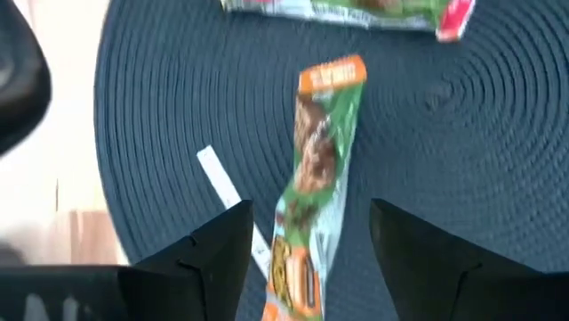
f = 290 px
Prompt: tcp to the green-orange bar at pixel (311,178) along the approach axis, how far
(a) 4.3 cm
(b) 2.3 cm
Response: b

